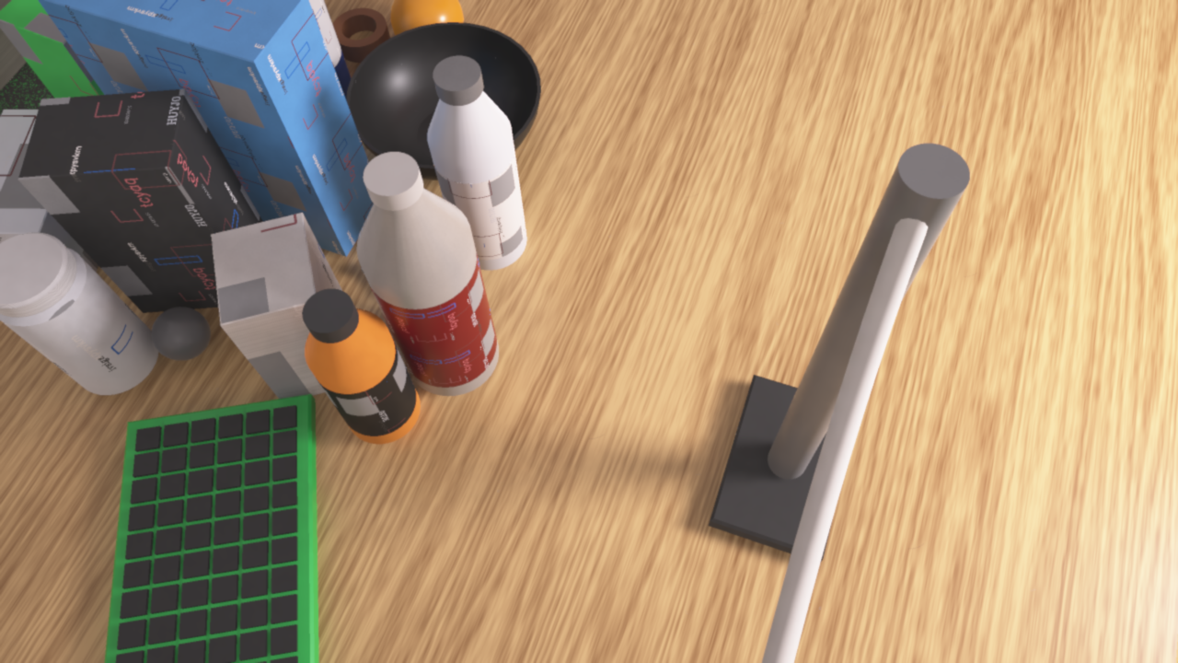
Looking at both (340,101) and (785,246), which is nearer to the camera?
(340,101)

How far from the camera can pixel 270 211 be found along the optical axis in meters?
0.687

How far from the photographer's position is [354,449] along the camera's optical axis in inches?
24.69

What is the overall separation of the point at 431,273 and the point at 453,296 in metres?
0.028

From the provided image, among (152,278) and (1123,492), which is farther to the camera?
(152,278)

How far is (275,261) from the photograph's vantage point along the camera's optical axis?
22.14 inches

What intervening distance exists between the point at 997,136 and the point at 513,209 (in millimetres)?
422

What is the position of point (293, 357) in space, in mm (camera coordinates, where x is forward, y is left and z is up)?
(596, 200, -18)

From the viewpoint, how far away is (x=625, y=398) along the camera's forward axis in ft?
2.107

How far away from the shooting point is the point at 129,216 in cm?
57.9

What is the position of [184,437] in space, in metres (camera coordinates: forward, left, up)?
(0.616, 0.282, -0.074)

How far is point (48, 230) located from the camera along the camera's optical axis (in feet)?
2.109

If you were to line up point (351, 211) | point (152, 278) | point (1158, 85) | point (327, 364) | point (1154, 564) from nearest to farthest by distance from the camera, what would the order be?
point (327, 364) < point (1154, 564) < point (152, 278) < point (351, 211) < point (1158, 85)

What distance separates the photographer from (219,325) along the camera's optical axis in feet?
2.225

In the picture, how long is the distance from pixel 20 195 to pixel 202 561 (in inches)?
12.16

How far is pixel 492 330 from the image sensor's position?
2.055ft

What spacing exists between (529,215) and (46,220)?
1.165 ft
